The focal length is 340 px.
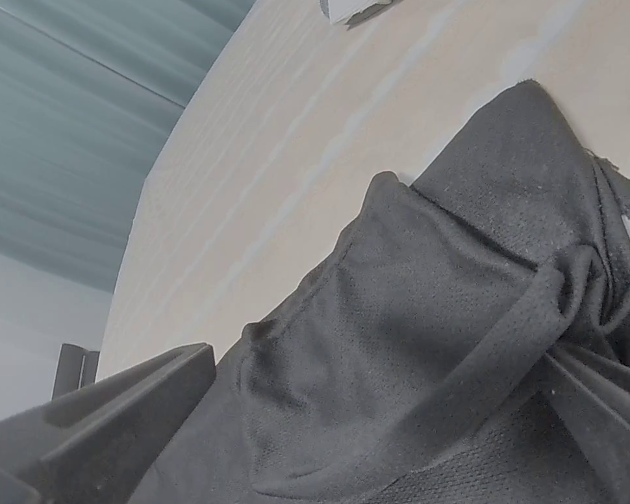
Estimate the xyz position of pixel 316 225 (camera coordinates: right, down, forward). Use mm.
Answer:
(1, -17, 218)

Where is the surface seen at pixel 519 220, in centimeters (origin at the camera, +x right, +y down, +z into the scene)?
(6.9, -0.8, 10.0)

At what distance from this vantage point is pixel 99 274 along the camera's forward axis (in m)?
2.213

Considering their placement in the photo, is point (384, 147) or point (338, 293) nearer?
point (338, 293)

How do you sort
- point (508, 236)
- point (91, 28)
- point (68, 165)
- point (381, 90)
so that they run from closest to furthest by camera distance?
point (508, 236)
point (381, 90)
point (91, 28)
point (68, 165)

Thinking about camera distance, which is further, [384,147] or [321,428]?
[384,147]

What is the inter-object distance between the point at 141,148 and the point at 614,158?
5.910 feet

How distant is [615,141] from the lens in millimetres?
84

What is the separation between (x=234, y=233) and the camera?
0.335m

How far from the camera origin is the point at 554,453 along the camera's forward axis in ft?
0.245

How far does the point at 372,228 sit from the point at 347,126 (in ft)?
0.337

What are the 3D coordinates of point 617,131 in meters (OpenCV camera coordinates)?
(0.106, -0.037, 0.084)

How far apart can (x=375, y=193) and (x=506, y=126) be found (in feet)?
0.224

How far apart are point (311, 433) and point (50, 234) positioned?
2373mm

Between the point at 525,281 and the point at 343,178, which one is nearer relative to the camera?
the point at 525,281

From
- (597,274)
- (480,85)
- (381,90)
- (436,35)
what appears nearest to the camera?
(597,274)

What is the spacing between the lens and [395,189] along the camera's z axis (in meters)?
0.144

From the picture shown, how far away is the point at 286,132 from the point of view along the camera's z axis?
0.305 m

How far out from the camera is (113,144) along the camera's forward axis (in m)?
1.484

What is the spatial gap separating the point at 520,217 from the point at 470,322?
39 mm

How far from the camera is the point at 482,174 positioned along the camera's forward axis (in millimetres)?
112

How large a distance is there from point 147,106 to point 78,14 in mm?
501

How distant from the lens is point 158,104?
4.517ft
